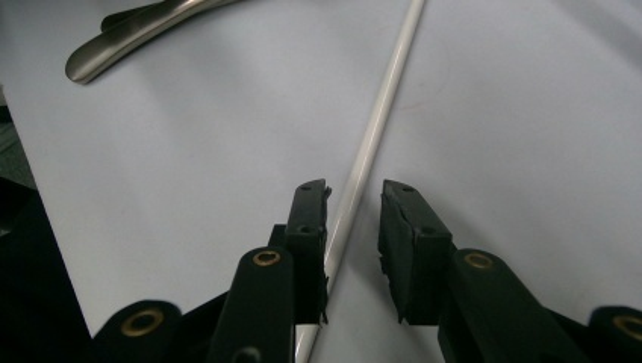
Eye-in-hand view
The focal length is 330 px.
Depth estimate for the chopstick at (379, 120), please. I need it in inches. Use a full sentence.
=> The camera sees the chopstick at (379, 120) at a depth of 5.2 in.
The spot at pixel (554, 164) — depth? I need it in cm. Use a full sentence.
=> Looking through the camera, the spot at pixel (554, 164) is about 11.4 cm away.
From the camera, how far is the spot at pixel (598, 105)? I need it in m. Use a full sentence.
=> From the lens, the spot at pixel (598, 105) is about 0.115 m away.
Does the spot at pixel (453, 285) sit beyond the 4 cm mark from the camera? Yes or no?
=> Yes.
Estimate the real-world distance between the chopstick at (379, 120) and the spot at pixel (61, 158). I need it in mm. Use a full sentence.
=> The 3D distance between the chopstick at (379, 120) and the spot at pixel (61, 158) comes to 157 mm.
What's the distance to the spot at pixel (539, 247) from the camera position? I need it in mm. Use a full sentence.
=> Relative to the camera, the spot at pixel (539, 247) sits at a depth of 109 mm.
